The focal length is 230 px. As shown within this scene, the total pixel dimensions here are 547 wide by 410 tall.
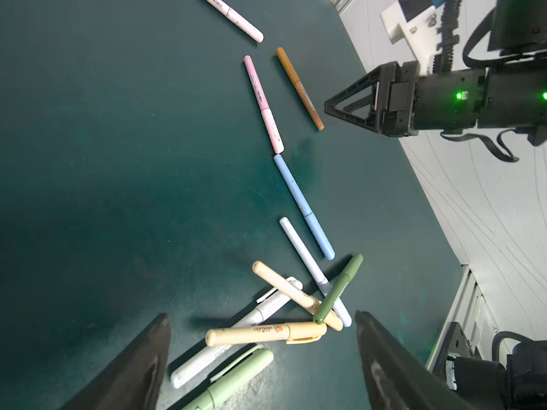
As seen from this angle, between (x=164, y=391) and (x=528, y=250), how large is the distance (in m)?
0.707

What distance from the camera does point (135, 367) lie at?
0.070 metres

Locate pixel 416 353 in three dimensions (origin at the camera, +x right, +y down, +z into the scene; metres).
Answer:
(0.208, 0.202, 0.354)

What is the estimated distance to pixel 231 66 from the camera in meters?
0.296

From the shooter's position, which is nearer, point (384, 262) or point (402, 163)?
point (384, 262)

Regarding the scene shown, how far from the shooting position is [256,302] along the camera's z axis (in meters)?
0.218

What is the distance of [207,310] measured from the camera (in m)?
0.192

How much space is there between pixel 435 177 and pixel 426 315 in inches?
13.15

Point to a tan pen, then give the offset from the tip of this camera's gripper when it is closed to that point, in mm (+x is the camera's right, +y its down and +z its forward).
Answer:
(265,333), offset (-2, 53, 100)

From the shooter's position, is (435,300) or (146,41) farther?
(435,300)

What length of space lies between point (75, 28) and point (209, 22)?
0.531 feet

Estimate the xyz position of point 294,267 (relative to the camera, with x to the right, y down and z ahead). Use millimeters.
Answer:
(23, 65, 262)

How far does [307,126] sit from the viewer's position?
36.0 cm

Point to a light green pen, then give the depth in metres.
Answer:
(240, 372), 0.184 metres

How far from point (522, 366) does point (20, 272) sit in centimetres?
51.6

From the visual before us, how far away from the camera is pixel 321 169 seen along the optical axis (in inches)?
13.67

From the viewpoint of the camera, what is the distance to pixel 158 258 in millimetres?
180

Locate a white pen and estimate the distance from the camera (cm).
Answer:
(208, 358), 17.3 cm

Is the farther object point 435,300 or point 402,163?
point 402,163

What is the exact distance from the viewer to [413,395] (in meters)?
0.065
